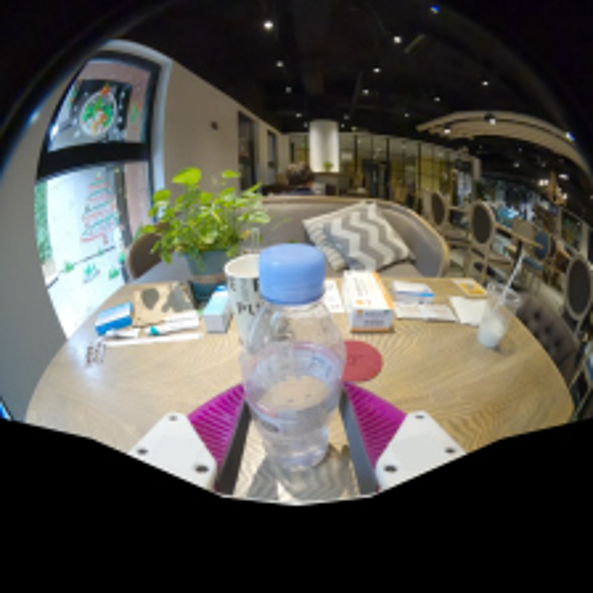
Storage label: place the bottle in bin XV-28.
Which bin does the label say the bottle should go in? Bin XV-28
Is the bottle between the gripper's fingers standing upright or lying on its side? The bottle is standing upright.
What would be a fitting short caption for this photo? Gripper at a café-style table
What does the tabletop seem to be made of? The tabletop seems to be made of wood.
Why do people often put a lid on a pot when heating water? A lid keeps heat in, so the water boils sooner.
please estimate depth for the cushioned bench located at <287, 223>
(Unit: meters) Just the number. 1.413
